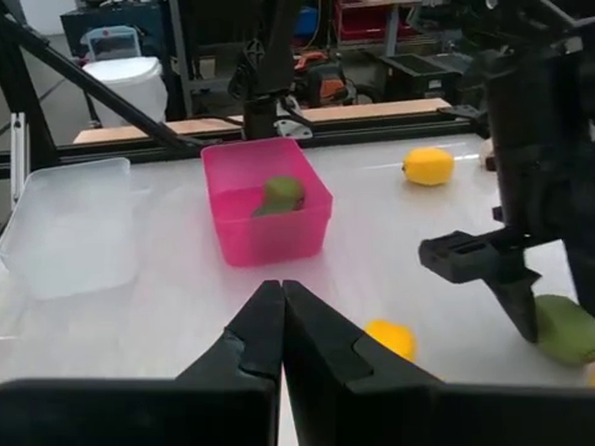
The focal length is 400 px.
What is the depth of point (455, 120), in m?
0.680
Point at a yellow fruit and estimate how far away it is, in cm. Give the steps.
Location: (427, 161)
Endpoints: (428, 148), (428, 185)
Apparent span = 185 - 148 = 37 px
Real span ≈ 5.0 cm
Distance = focal length · real span / apparent span = 400 · 5.0 / 37 = 54.1 cm
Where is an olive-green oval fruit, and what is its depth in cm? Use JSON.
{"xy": [570, 342], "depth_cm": 29.3}
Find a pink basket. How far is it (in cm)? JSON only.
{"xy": [270, 239], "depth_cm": 41.3}
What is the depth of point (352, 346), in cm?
6.8
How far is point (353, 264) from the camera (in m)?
0.429
